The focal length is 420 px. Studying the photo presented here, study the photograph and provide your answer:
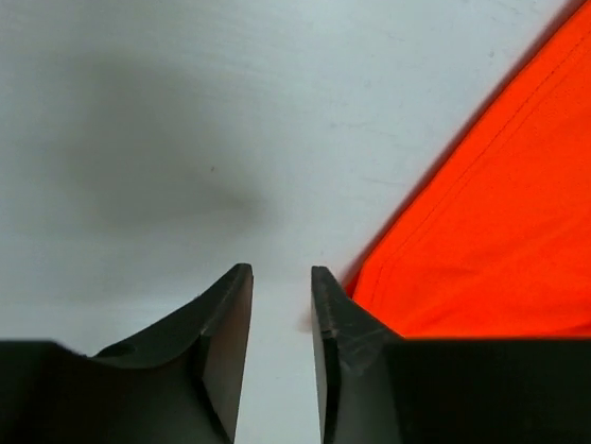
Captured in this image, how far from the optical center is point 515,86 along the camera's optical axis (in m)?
0.169

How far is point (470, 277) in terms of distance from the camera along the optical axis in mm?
248

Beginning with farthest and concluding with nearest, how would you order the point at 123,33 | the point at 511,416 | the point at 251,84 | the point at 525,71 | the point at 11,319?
the point at 11,319
the point at 525,71
the point at 251,84
the point at 123,33
the point at 511,416

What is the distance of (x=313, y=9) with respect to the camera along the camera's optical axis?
0.440ft

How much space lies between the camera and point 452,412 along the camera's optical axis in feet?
0.101

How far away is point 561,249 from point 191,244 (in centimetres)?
22.2

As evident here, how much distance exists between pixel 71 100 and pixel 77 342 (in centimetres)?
13.3

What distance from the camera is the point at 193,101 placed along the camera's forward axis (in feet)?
0.473

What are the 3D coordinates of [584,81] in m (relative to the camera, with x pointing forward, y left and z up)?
(0.173, -0.121, 0.059)

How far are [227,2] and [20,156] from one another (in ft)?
0.286

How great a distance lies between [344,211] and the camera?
0.197 metres

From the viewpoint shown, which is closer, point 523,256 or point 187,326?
point 187,326

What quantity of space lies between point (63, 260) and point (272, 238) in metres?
0.091

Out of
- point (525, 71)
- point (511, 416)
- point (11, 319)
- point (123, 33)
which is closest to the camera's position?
point (511, 416)

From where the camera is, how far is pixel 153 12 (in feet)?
0.405

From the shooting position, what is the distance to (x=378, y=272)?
0.225m

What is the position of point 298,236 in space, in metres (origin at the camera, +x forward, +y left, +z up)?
(0.200, -0.002, -0.007)

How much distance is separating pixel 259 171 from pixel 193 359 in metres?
0.107

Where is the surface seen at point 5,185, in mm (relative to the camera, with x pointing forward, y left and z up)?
(147, 103, 13)

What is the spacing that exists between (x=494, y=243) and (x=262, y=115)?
157 millimetres

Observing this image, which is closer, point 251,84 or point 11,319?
point 251,84

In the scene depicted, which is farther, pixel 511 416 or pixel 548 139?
pixel 548 139

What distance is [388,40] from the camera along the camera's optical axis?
147mm
